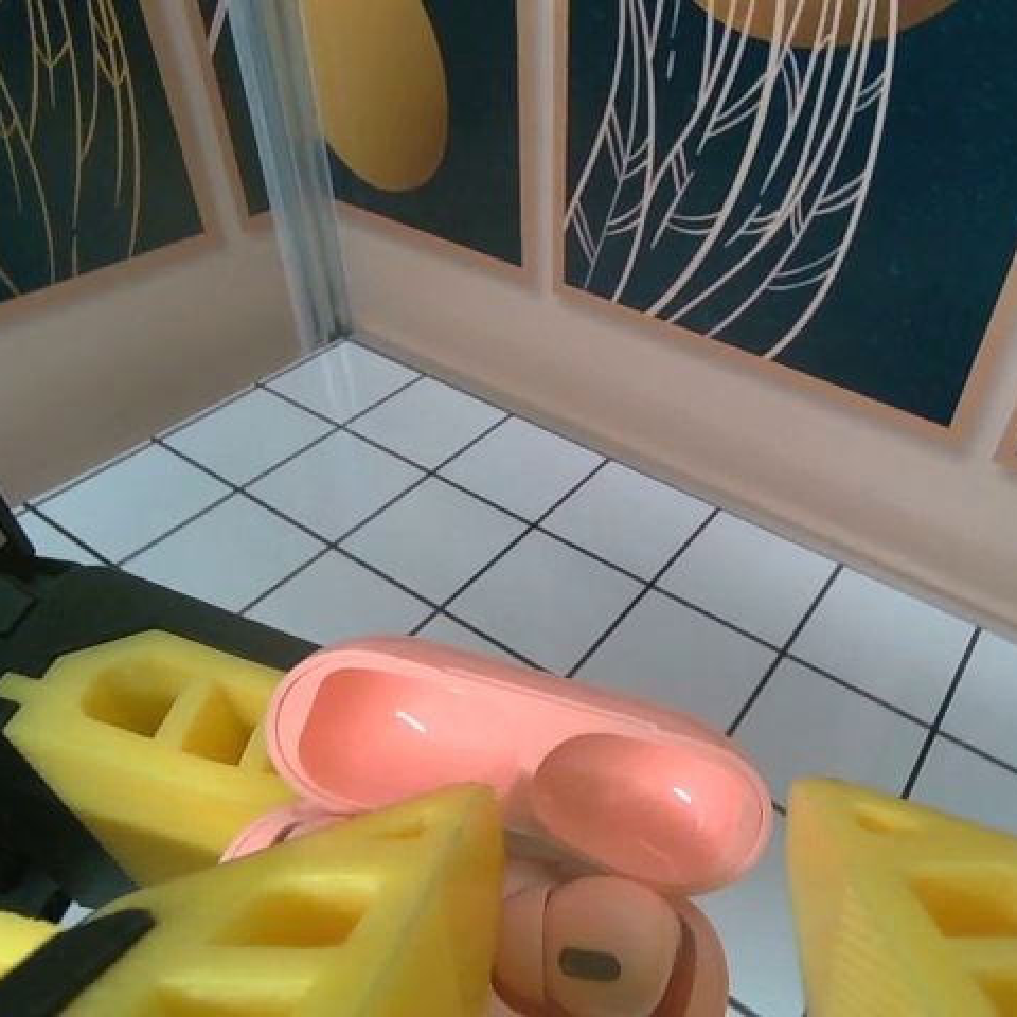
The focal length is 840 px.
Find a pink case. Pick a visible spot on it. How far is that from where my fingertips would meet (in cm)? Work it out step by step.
Where the fingertips would meet: at (640, 826), depth ≈ 9.3 cm
Pink case: at (649, 795), depth ≈ 10.1 cm
Forward = object depth - fingertip depth = 10.1 - 9.3 = 0.8 cm
Right of the fingertips ≈ 0.1 cm
Down from the fingertips ≈ -0.1 cm
Total distance = √(forward² + right² + down²) = √(0.8² + 0.1² + (-0.1)²) = 0.8 cm
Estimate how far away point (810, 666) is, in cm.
52.8
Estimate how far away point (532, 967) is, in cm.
9.0
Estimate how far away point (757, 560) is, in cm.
59.7
